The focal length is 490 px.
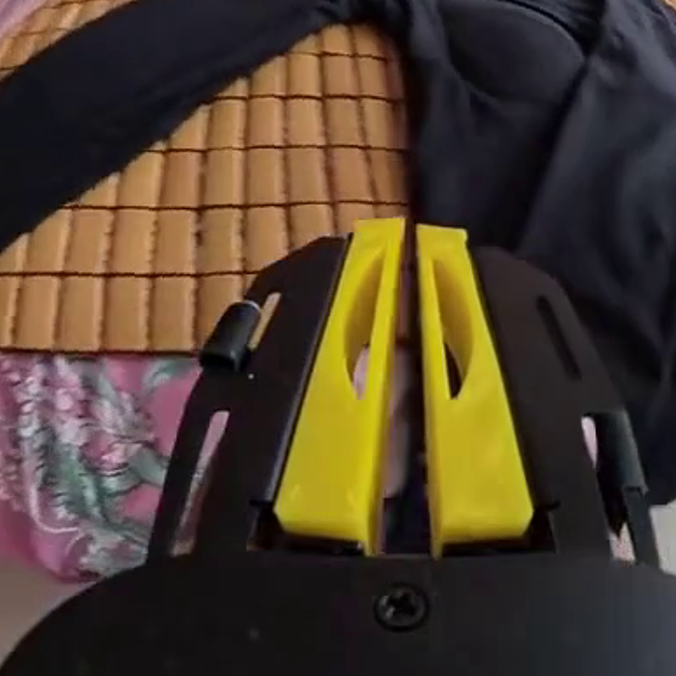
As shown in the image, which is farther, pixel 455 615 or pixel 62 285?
pixel 62 285

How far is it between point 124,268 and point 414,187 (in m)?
0.195

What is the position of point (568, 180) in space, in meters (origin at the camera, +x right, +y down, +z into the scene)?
(0.174, -0.114, 0.330)

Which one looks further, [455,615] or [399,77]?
[399,77]

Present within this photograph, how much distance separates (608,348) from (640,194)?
0.461ft

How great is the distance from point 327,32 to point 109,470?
361 mm

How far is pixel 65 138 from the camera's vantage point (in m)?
0.301

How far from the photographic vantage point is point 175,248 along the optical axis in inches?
11.78

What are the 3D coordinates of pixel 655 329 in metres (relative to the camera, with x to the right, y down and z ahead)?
(0.223, 0.003, 0.305)

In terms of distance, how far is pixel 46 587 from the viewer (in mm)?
255

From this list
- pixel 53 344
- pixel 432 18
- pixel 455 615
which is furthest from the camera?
pixel 432 18

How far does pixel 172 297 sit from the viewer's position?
0.950ft

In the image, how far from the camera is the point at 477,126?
33.5 centimetres

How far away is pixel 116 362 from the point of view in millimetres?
279

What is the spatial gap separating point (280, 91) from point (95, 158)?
144 mm

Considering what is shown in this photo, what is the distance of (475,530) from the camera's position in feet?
0.218

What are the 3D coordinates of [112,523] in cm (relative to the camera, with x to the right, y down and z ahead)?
(-12.6, 10.7, 26.1)

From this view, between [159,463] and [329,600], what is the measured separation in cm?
23.7

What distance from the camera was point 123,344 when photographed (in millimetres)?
279

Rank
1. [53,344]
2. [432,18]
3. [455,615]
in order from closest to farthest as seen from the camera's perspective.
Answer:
[455,615]
[53,344]
[432,18]

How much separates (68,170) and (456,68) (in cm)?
30.5

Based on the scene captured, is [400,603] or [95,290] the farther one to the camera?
[95,290]

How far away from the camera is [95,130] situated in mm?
308
